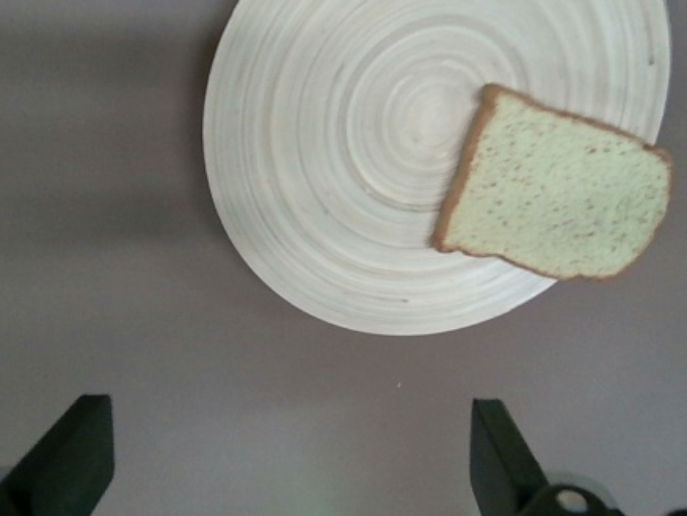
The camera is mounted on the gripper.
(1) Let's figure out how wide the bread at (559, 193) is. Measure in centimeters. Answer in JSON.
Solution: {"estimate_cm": 14.2}
